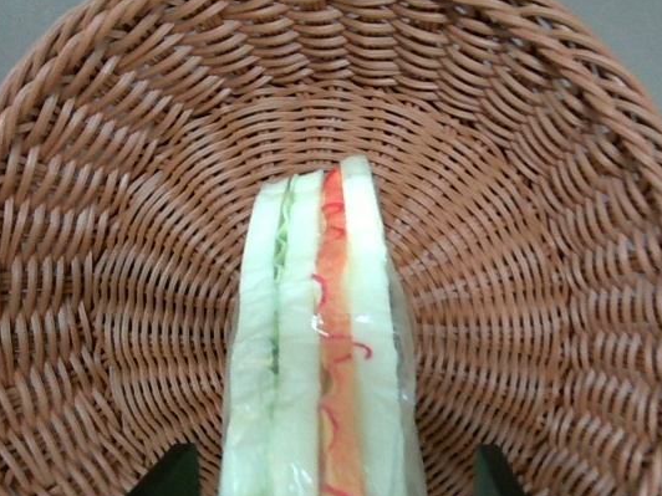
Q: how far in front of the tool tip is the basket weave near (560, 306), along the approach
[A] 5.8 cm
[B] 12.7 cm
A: A
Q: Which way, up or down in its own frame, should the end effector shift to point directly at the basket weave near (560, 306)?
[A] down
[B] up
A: B
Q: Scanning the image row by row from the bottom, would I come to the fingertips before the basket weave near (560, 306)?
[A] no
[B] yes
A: B
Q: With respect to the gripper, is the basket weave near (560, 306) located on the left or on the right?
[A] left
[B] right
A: B
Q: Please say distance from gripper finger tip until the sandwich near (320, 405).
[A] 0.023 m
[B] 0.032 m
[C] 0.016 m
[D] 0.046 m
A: D
